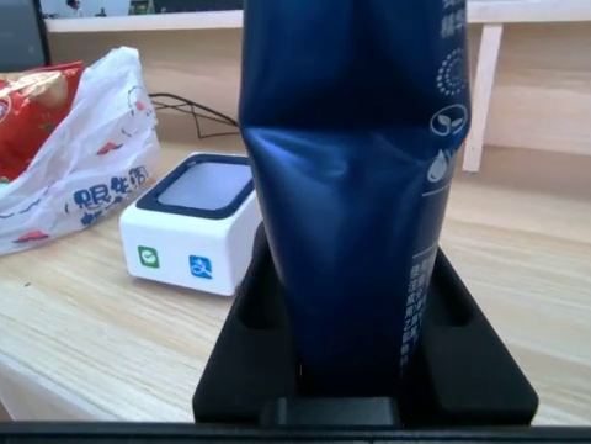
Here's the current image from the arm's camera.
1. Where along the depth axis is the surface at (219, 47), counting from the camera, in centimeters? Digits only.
65.7
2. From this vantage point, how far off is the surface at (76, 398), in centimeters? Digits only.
23.0
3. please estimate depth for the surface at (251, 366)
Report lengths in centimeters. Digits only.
7.5
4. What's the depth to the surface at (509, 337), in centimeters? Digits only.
24.3
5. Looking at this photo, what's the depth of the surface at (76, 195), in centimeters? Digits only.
39.5
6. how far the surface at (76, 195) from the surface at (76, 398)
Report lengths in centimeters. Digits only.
22.3
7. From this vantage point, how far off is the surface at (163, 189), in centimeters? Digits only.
32.9
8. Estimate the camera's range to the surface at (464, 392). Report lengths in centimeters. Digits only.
6.6
